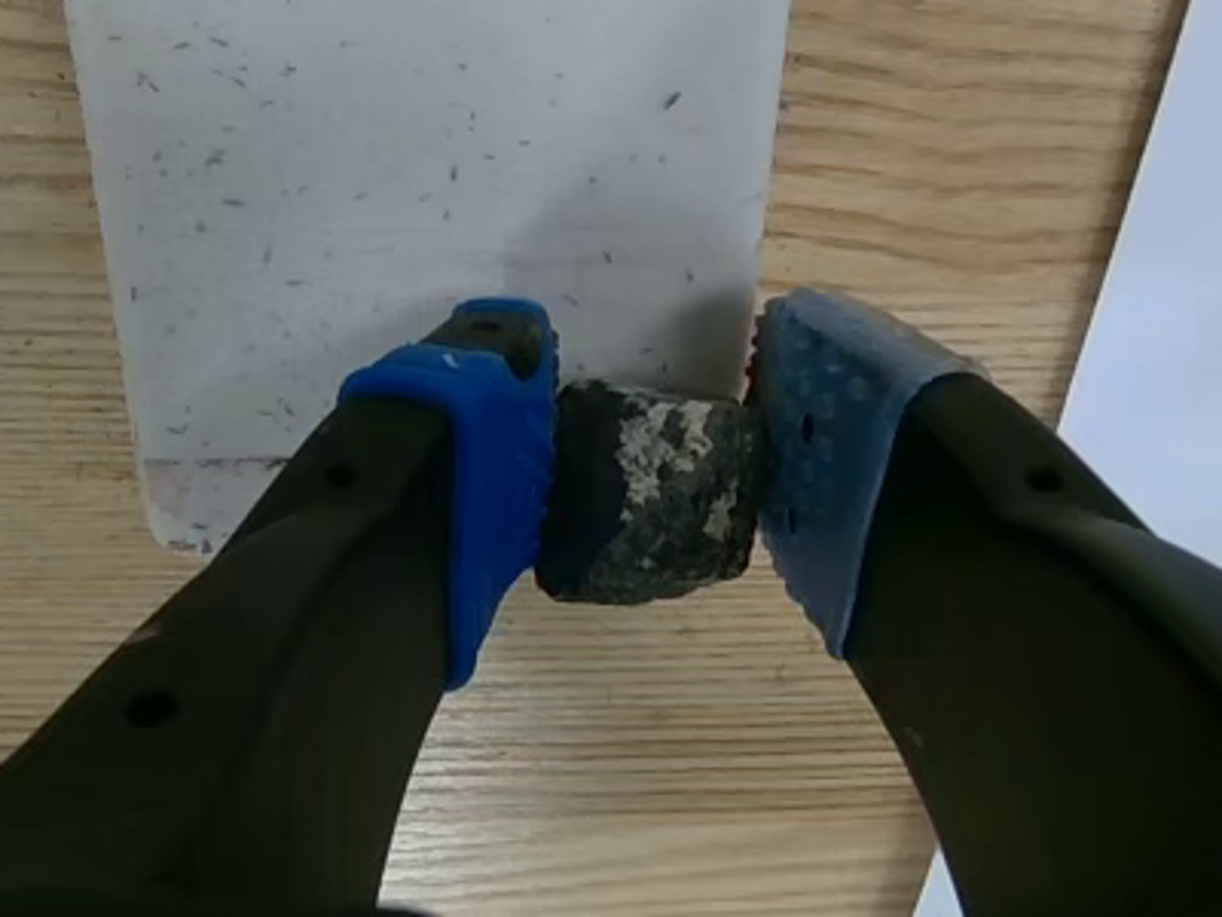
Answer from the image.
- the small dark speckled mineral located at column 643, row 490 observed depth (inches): 5
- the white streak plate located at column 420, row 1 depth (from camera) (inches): 4
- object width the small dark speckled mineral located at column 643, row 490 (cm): 2
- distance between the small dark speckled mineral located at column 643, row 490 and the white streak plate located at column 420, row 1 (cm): 5
